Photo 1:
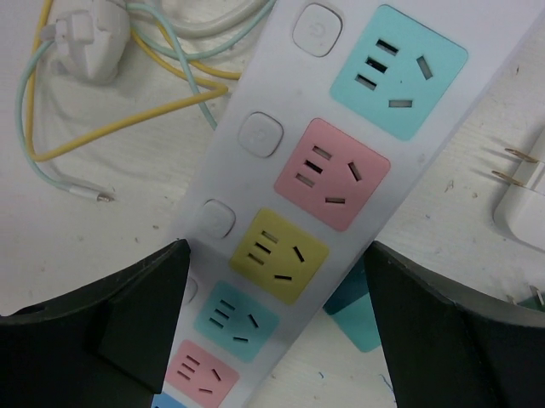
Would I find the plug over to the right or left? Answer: Right
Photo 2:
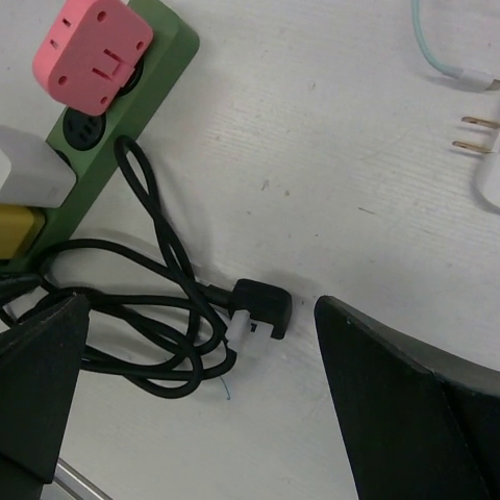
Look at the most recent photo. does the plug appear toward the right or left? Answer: Left
